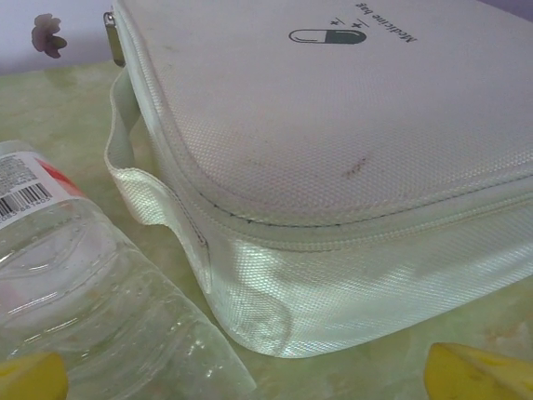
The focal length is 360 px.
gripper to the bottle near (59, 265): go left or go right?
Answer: Left
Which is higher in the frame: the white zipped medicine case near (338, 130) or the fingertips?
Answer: The white zipped medicine case near (338, 130)
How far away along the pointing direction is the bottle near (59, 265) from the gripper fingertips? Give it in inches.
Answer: 1.9 in
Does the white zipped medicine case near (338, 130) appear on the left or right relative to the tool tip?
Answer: Right
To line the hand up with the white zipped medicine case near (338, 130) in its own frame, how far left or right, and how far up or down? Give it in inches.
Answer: Right 1.3 in, then up 1.9 in
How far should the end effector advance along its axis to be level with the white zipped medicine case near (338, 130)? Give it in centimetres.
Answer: 5.9 cm
